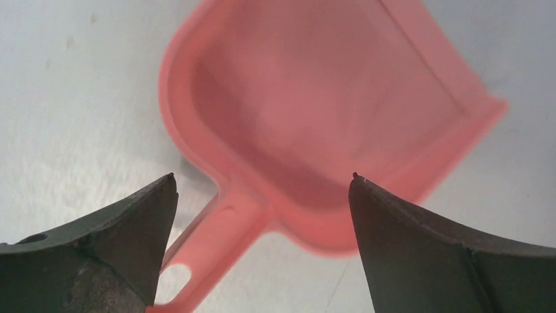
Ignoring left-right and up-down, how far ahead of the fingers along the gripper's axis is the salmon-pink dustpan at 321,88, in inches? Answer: 1.4 inches
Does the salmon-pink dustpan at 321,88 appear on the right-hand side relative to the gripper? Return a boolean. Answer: True
